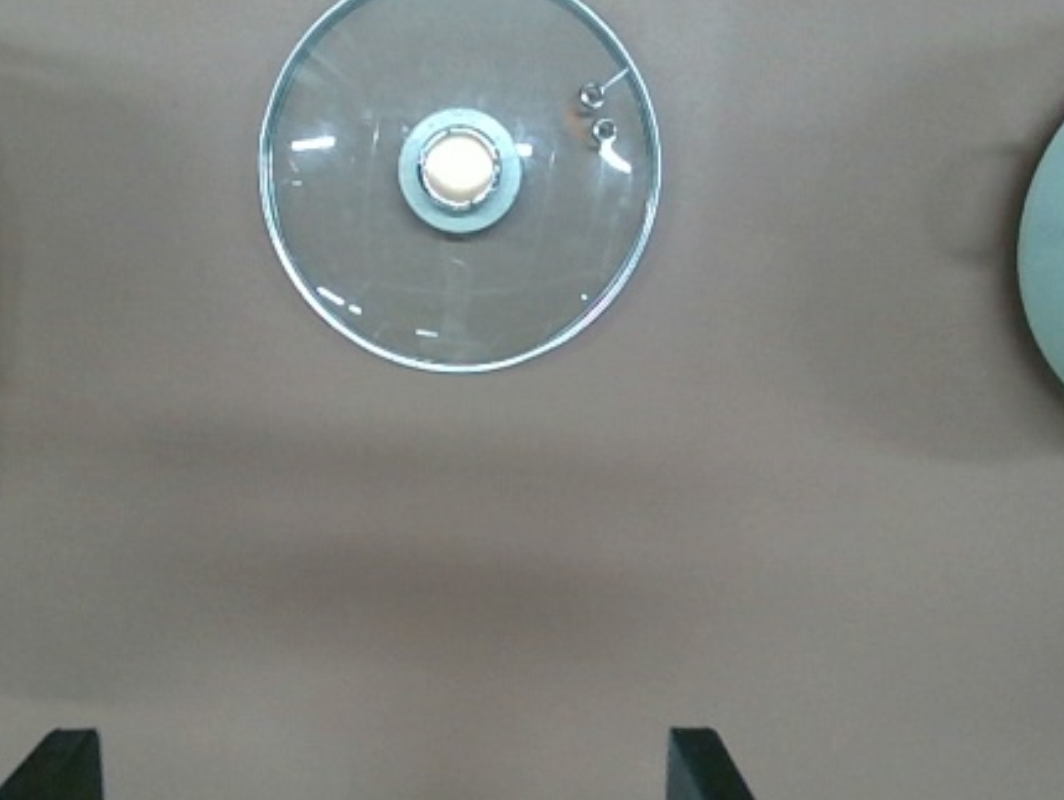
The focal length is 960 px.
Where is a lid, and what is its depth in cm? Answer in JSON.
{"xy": [459, 142], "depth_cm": 51.7}
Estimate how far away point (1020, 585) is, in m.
0.613
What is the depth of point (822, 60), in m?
0.561
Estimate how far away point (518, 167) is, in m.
0.541
